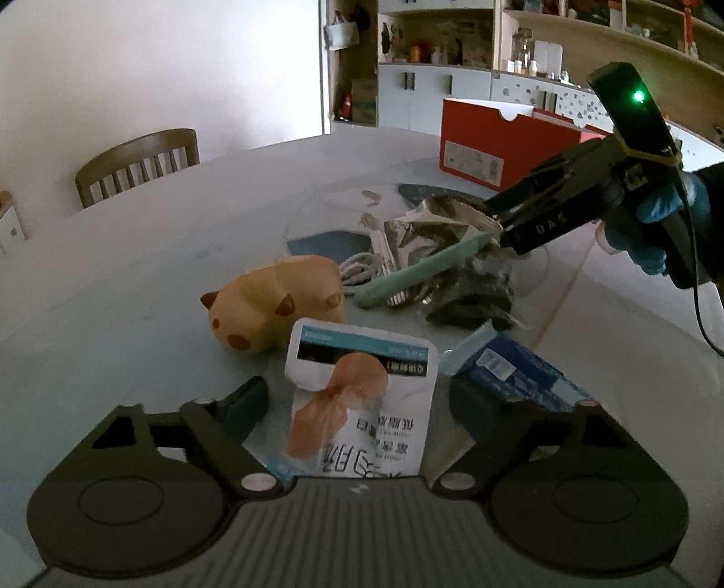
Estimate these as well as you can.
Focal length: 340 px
the spot at pixel (187, 201) rearward offset from the spot at pixel (602, 317) = 17.5cm
front-most of the spot at pixel (466, 72), the spot at pixel (428, 441) = the spot at pixel (428, 441)
farther item, the spot at pixel (148, 428) vs the spot at pixel (140, 282) = the spot at pixel (140, 282)
distance from camera to the spot at pixel (395, 375) = 15.9cm
